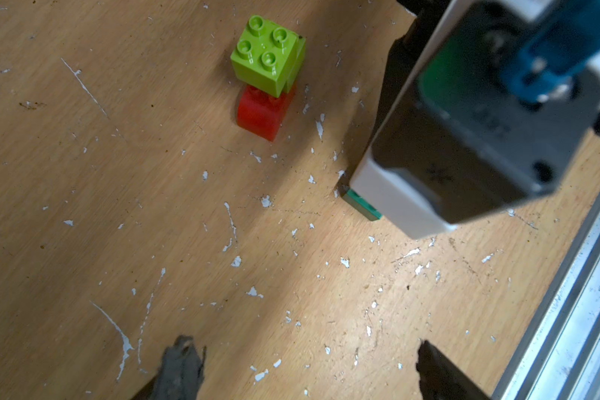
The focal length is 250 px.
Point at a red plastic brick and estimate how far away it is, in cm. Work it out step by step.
Location: (261, 109)
Edges: (242, 95), (285, 114)
Apparent span = sqrt((285 - 242)**2 + (114 - 95)**2) = 47 px
Real span ~ 3.5 cm
Depth = focal length * real span / apparent span = 250 * 3.5 / 47 = 18.6 cm
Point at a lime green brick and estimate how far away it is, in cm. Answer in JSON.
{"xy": [269, 53], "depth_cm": 15.2}
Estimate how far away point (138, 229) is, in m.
0.197
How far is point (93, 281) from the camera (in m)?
0.192
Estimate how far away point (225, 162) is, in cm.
20.6
